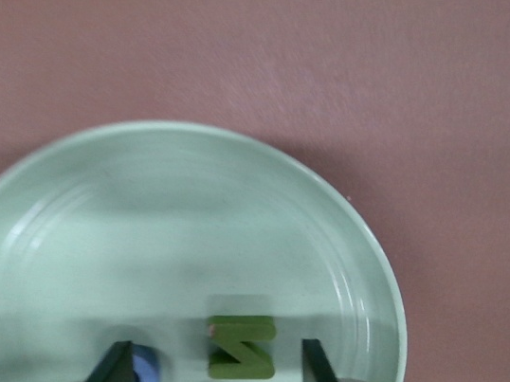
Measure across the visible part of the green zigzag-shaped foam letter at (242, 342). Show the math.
Physical span ~ 2.9 cm
Opposite edges: (242, 316), (242, 378)
Span in pixels = 378 - 316 = 62 px
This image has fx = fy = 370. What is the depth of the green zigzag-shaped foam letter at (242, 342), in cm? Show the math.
Distance from the camera = focal length * physical span / span in pixels = 370 * 2.9 / 62 = 17.3 cm
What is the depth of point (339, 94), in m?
0.15
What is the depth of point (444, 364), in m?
0.18
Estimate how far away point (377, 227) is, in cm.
16.7
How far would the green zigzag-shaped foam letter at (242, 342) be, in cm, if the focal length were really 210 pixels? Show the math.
Distance from the camera = focal length * physical span / span in pixels = 210 * 2.9 / 62 = 9.8 cm
